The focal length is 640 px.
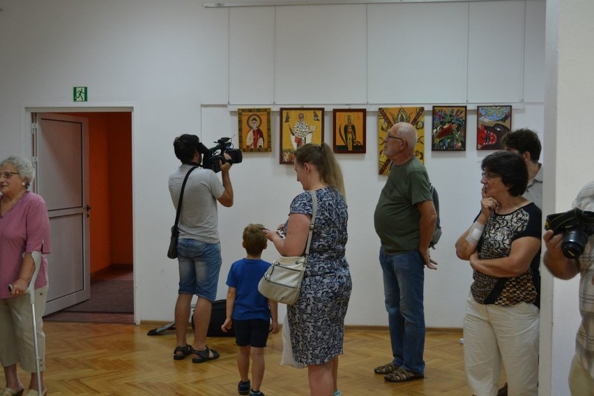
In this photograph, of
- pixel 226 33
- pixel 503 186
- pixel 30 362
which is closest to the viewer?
pixel 503 186

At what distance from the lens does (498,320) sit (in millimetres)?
2932

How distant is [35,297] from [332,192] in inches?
78.5

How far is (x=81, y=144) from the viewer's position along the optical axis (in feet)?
22.9

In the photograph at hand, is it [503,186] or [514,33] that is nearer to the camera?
[503,186]

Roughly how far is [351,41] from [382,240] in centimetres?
219

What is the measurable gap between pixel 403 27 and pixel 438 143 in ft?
3.56

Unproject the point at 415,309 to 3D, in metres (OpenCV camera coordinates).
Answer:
(0.78, 0.74, 4.24)

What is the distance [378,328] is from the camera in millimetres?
5805

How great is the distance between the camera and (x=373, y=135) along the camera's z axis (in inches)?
227

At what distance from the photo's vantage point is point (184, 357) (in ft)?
16.0

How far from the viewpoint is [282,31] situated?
5781 millimetres

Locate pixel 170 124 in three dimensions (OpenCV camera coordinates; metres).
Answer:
(-1.17, -0.68, 5.89)

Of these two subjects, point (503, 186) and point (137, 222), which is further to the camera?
point (137, 222)

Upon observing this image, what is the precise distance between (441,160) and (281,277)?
304cm

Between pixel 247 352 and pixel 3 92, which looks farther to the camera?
pixel 3 92

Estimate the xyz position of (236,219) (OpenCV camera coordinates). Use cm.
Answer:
(-56, 20, 590)

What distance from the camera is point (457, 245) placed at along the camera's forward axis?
3.21m

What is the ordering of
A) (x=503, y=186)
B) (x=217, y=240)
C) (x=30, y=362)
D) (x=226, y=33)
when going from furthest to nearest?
(x=226, y=33) → (x=217, y=240) → (x=30, y=362) → (x=503, y=186)

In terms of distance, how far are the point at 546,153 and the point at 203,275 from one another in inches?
112

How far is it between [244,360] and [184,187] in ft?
4.84

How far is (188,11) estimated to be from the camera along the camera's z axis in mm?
5859

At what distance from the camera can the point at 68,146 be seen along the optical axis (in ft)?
22.0
